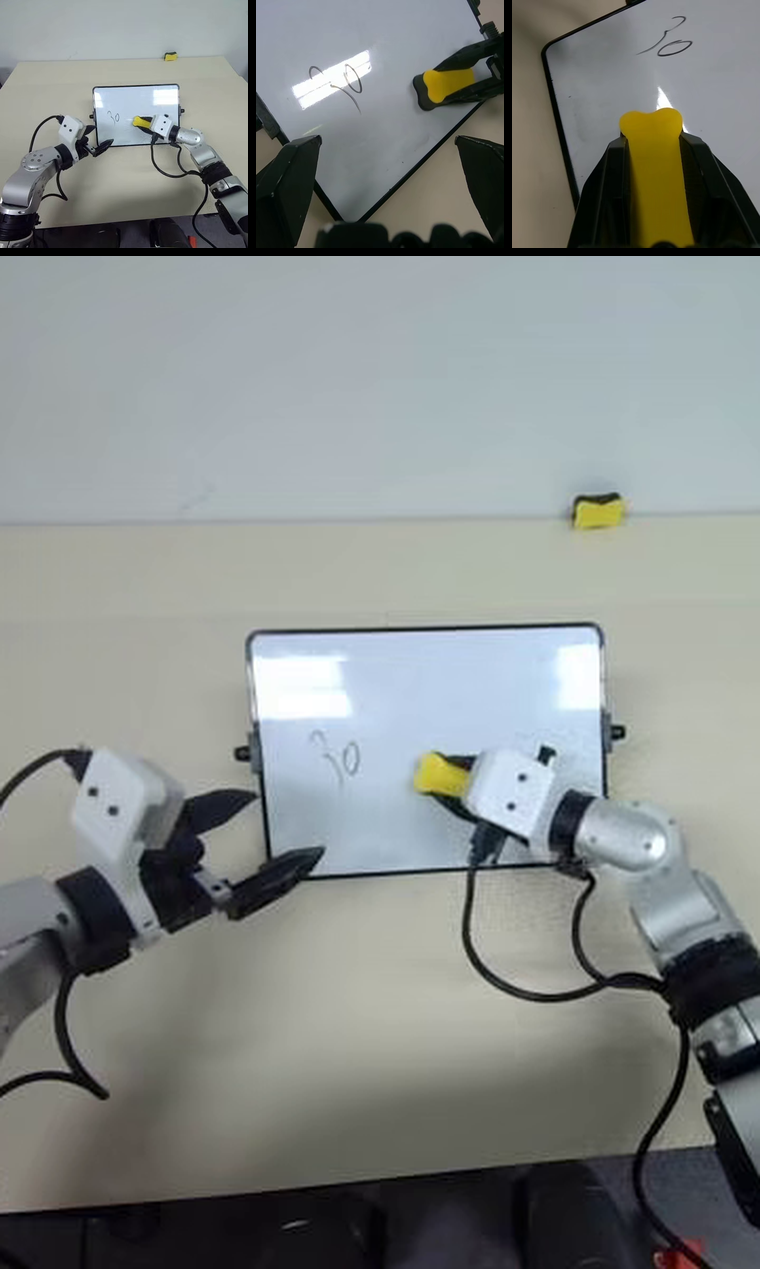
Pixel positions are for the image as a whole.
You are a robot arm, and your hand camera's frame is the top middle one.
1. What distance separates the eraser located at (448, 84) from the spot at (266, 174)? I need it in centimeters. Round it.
Somewhere around 18cm.
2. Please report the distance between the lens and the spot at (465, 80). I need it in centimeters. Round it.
I'd estimate 21cm.
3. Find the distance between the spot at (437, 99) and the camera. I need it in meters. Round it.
0.19m, roughly.
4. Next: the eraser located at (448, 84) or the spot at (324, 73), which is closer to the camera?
The spot at (324, 73), I think.
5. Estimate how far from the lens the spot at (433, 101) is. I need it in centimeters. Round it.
The camera is 19cm from the spot at (433, 101).
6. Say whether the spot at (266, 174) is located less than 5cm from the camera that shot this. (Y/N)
N.
